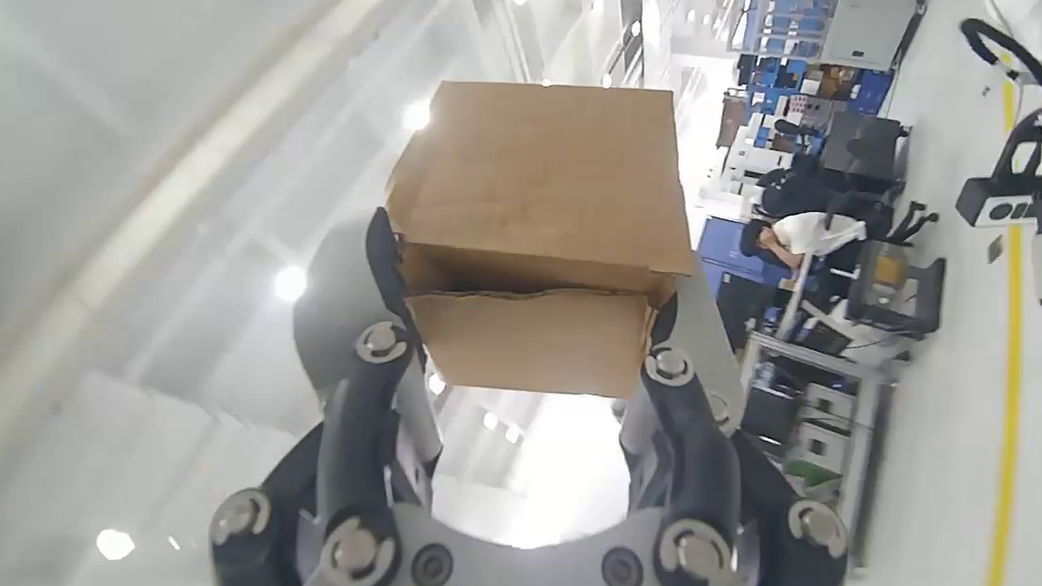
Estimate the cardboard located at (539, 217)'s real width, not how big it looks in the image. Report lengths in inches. 2.8
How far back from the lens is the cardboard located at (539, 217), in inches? 4.3
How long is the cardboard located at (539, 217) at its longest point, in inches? 4.0
